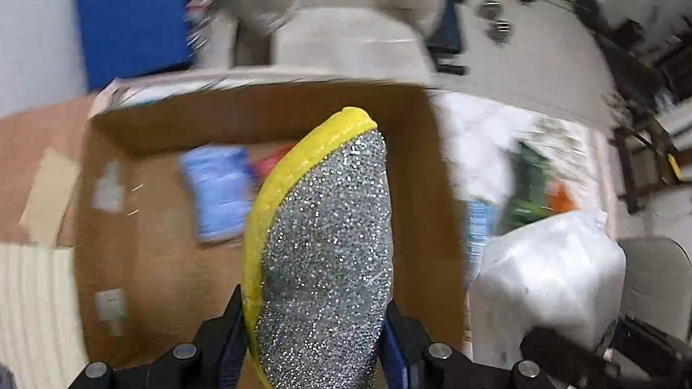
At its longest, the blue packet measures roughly 98 mm.
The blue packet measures 64 mm across.
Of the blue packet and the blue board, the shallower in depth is the blue packet.
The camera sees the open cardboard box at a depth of 317 mm.
